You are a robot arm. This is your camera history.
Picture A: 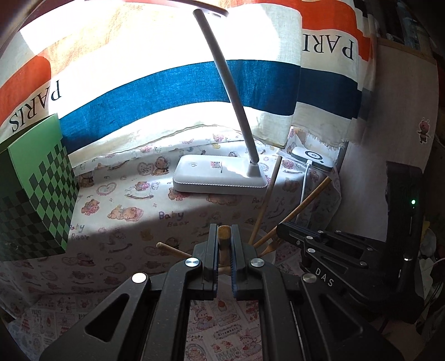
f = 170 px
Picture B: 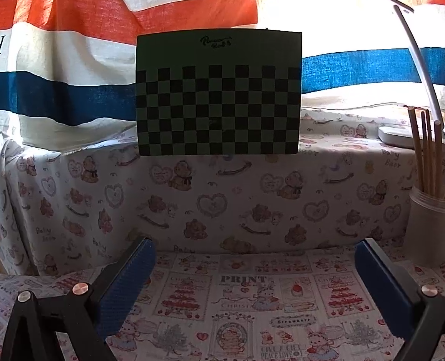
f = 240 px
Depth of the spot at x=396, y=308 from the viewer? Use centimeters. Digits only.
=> 5.6
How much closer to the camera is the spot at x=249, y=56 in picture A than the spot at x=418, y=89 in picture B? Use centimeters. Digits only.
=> 12.7
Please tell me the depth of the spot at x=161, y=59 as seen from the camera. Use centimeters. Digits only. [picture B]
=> 21.3
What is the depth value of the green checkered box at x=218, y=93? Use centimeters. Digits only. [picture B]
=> 22.4
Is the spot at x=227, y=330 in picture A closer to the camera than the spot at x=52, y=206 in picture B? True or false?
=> true
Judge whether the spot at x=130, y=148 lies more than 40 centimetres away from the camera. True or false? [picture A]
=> false
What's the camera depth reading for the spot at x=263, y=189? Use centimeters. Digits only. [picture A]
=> 22.8
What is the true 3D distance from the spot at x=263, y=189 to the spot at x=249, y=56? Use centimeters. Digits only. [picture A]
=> 17.3
